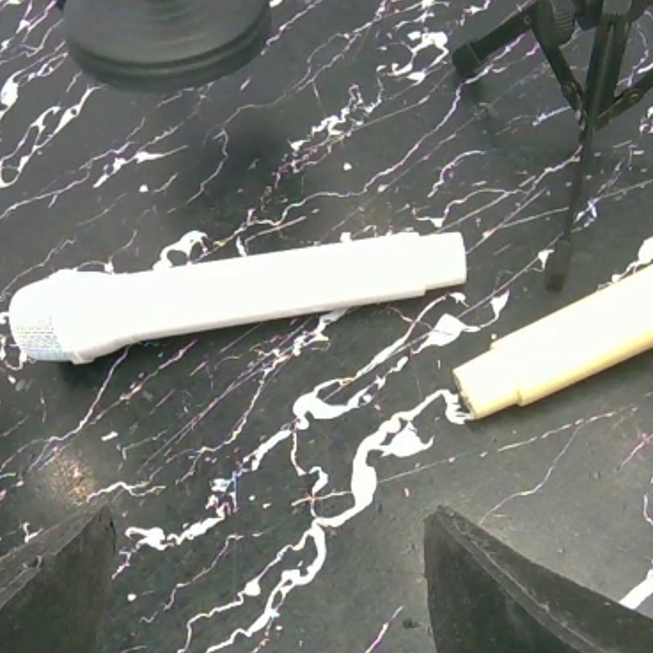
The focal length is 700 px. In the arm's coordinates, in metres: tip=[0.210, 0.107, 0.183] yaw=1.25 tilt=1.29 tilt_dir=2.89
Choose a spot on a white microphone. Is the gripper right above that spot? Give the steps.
White microphone: at (71, 316)
Spot straight below the gripper: (359, 633)
Offset right in the picture ≈ -0.132 m
Offset up in the picture ≈ 0.153 m
Picture right, in the arm's axes = (cos(yaw), sin(yaw)) = (cos(1.25), sin(1.25)) = (0.315, 0.949)
Picture up, in the arm's axes = (-sin(yaw), cos(yaw)) = (-0.949, 0.315)
Move = offset right * picture right + offset up * picture up = -0.132 * (0.315, 0.949) + 0.153 * (-0.949, 0.315) = (-0.187, -0.077) m
Target = tip + move = (0.210, 0.107) + (-0.187, -0.077) = (0.023, 0.030) m
Distance to move = sqrt((-0.187)^2 + (-0.077)^2) = 0.202 m
Lined up (within 0.02 m)? 0.202 >= 0.02, so no
